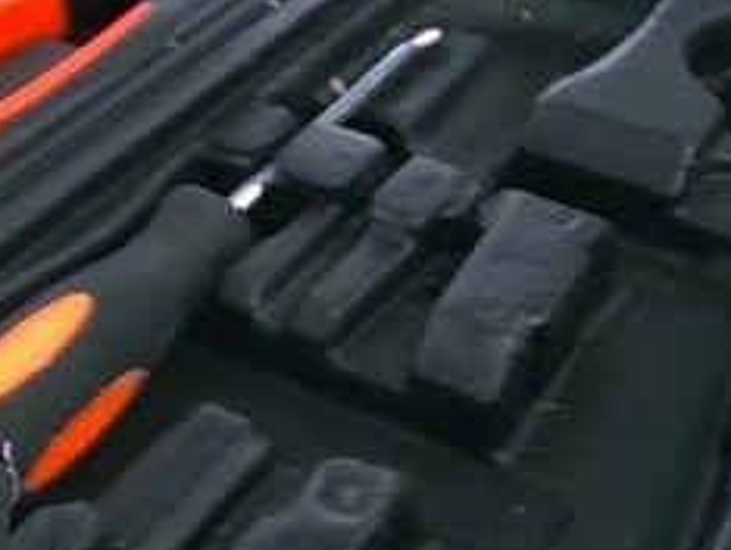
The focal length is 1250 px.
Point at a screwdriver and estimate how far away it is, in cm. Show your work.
Location: (64, 367)
Opposite edges: (50, 290), (142, 383)
Span in pixels = √((142 − 50)² + (383 − 290)²) = 131 px
Real span ≈ 2.1 cm
Depth = focal length × real span ÷ span in pixels = 1250 × 2.1 ÷ 131 = 20.0 cm
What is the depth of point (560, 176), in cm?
25.1
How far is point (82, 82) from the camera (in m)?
0.252
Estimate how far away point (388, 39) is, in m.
0.293
